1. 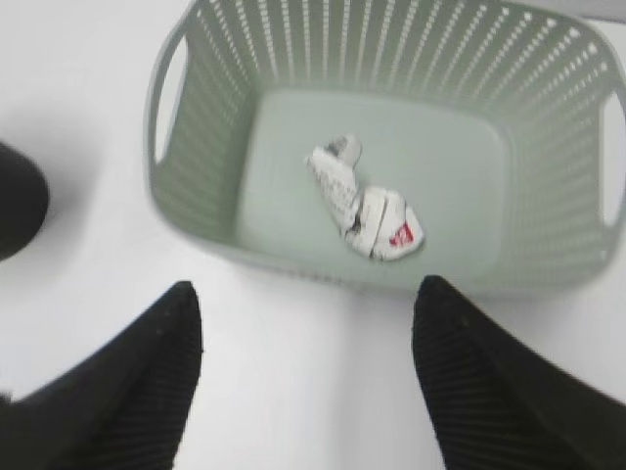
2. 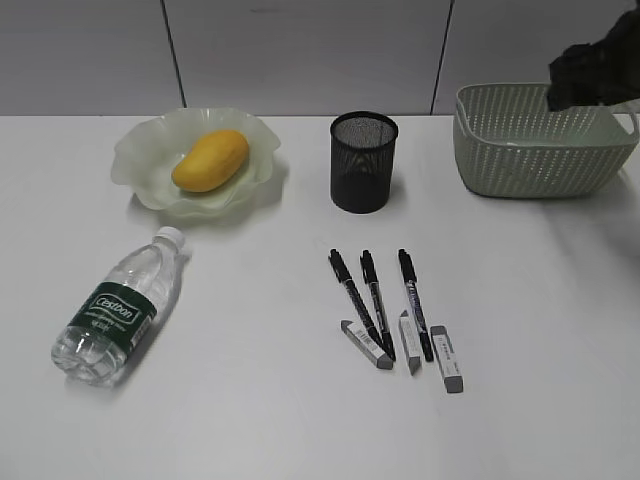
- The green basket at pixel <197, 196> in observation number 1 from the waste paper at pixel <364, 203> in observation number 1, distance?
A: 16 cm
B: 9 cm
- B: 9 cm
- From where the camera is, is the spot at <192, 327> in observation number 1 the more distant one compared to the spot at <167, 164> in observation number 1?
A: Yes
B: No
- B: No
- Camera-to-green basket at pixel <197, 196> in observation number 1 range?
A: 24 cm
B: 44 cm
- A: 24 cm
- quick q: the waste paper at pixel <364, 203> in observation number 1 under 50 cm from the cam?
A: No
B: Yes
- B: Yes
